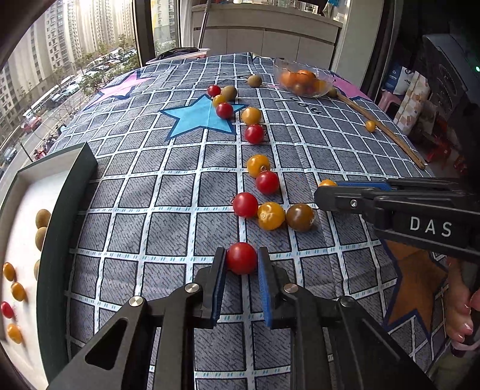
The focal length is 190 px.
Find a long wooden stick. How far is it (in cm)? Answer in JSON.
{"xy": [360, 110], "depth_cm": 28.6}
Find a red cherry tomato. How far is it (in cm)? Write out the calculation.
Pixel: (240, 259)
Endpoints: (239, 242), (242, 274)
Apparent size = √((242 - 239)² + (274 - 242)²) = 32 px
Real size ≈ 2.1 cm
Distance from the camera = focal length × real size / apparent size = 190 × 2.1 / 32 = 12.5 cm
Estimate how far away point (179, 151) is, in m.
0.188
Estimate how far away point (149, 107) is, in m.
0.250
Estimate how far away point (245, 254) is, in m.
0.115
